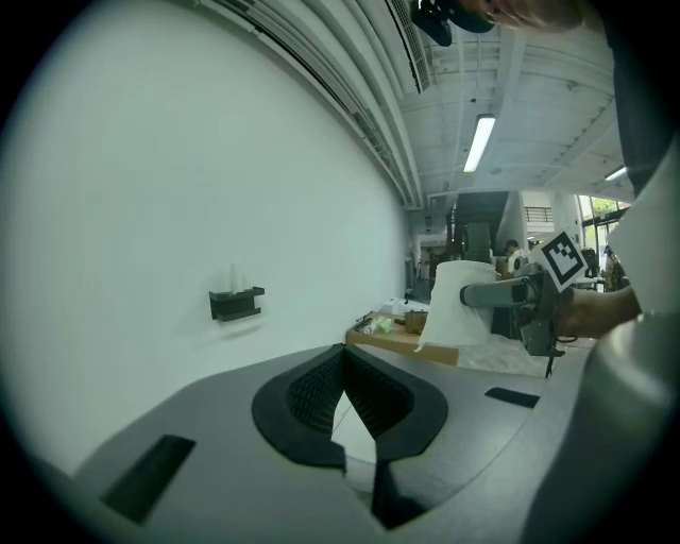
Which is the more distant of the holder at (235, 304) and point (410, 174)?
That's point (410, 174).
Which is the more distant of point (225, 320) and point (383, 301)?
That's point (383, 301).
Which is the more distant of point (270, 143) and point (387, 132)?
That's point (387, 132).
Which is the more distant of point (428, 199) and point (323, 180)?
That's point (428, 199).
